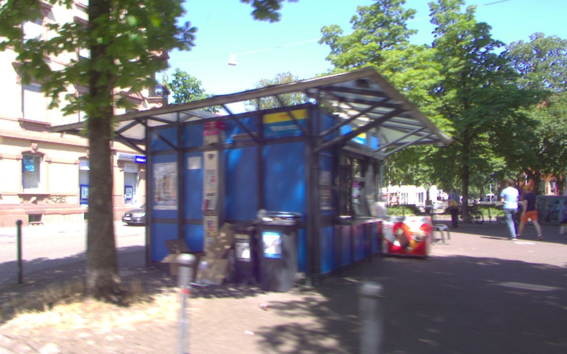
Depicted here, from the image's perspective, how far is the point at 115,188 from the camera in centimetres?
486

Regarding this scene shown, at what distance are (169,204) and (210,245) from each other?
4.59 ft

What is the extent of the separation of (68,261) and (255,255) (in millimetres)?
5856

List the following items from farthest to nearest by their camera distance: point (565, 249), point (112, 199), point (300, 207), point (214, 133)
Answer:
point (565, 249)
point (214, 133)
point (300, 207)
point (112, 199)

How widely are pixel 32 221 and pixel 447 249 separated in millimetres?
20110

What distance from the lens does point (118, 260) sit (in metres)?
4.80

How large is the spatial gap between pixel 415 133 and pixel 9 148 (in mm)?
19888

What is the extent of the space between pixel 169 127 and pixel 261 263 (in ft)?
11.2

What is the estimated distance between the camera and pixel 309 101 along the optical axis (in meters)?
6.12

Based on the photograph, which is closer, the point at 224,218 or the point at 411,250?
the point at 224,218

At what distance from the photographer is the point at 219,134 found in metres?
6.72

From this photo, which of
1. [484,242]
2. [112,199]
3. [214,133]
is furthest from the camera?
[484,242]

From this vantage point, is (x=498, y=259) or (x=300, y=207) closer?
(x=300, y=207)

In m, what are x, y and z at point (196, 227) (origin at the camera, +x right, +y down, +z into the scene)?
(-1.60, 0.89, 7.18)

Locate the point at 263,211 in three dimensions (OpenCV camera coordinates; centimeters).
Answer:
(-33, 55, 650)

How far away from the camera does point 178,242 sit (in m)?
7.12

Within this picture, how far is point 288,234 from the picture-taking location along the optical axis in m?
5.59

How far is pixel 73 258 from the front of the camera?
9699 mm

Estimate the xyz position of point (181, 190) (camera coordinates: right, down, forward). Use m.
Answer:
(-1.89, 0.24, 7.29)

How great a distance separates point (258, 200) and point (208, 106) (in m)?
1.69

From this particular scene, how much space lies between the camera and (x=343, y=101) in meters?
6.93

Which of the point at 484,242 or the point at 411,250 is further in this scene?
the point at 484,242

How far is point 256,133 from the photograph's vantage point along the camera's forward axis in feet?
21.7
